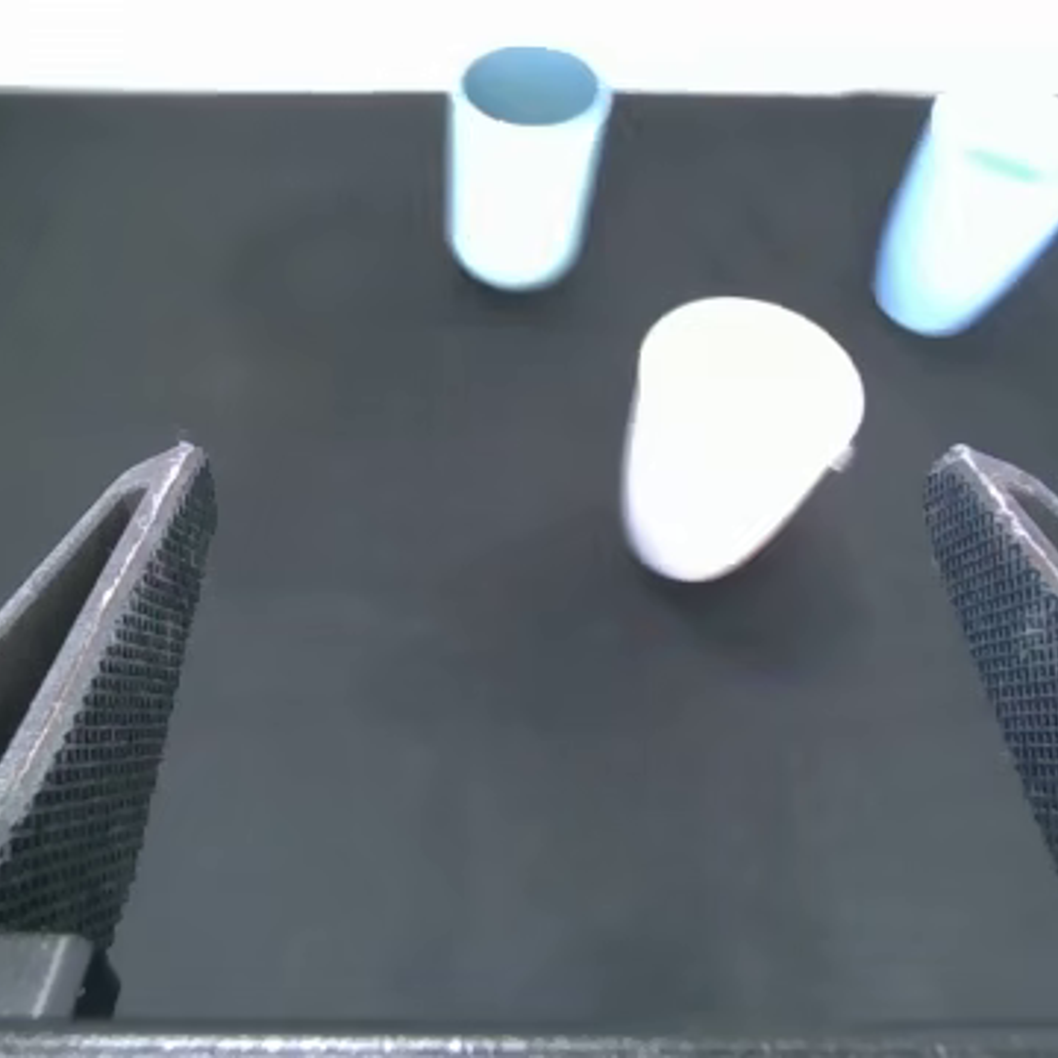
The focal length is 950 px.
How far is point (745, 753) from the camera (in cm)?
36.5
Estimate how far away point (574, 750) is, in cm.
36.3
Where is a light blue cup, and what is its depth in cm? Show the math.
Position in the image: (1006, 171)
Endpoints: (913, 157), (1036, 256)
Apparent span = √((1036 - 913)² + (256 - 157)²) = 158 px
Actual span ≈ 7.3 cm
Distance = focal length · actual span / apparent span = 950 · 7.3 / 158 = 43.9 cm
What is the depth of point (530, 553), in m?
0.41
